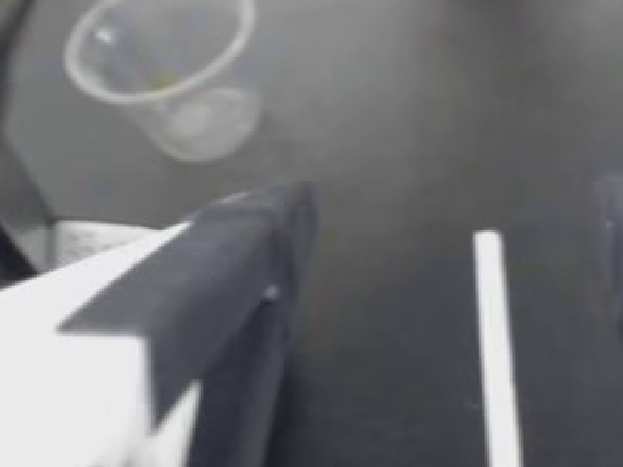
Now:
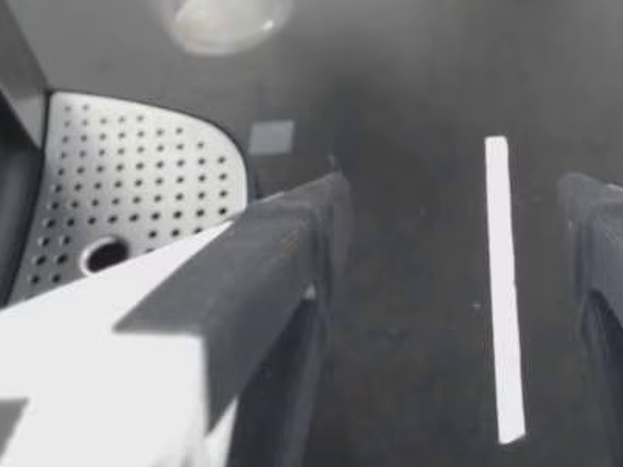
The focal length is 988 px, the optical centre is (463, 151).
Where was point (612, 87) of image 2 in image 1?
[600, 173]
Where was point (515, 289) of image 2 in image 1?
[510, 387]
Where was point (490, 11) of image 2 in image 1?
[478, 102]
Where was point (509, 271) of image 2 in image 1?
[504, 369]
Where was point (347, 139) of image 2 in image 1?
[342, 242]
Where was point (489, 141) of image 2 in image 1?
[477, 237]
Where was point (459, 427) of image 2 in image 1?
out of view
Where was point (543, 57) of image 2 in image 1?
[530, 147]
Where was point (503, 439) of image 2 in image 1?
out of view
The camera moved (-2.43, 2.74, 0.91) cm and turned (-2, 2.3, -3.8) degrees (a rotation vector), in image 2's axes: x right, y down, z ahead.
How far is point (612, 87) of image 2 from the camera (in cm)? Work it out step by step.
Match in image 1: (600, 173)
Lens distortion: small
With the camera's turn undone = (600, 173) rotated by (2, -2.3, 3.8) degrees = (559, 146)
Shift in y = 146 - 87 = 59 px
Pixels from centre = 146 - 151 = -5 px
Depth = (focal length * move down - pixels from centre * move ahead) / shift = (988 * 2.74 - (-5) * 0.91) / 59 = (2707.12 - (-4.55)) / 59 = 2711.67 / 59 = 46.0 cm
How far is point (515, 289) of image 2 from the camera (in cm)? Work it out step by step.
Match in image 1: (510, 387)
Lens distortion: small
With the camera's turn undone = (510, 387) rotated by (2, -2.3, 3.8) degrees = (456, 352)
Shift in y = 352 - 289 = 63 px
Pixels from centre = 352 - 151 = 201 px
Depth = (focal length * move down - pixels from centre * move ahead) / shift = (988 * 2.74 - 201 * 0.91) / 63 = (2707.12 - 182.91) / 63 = 2524.21 / 63 = 40.1 cm
